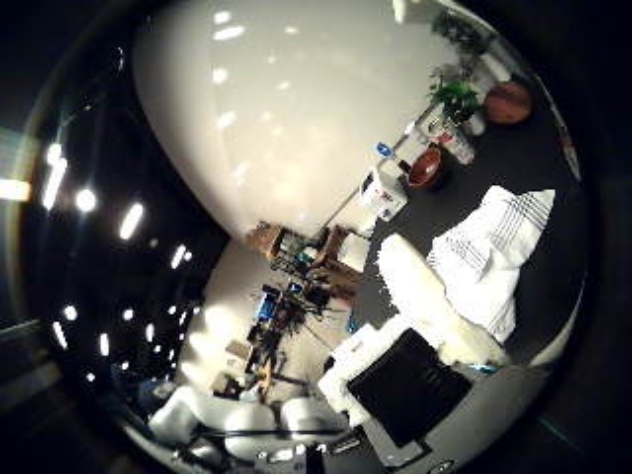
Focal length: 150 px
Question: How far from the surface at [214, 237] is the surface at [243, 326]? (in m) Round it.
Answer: About 3.54 m.

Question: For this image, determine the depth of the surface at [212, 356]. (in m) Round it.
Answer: About 3.89 m.

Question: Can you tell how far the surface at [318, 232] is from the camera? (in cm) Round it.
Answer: About 203 cm.

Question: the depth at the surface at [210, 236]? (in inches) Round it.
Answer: About 185 in.

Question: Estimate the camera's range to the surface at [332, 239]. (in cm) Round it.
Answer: About 157 cm.

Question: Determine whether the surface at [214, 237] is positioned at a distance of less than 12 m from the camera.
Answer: Yep.

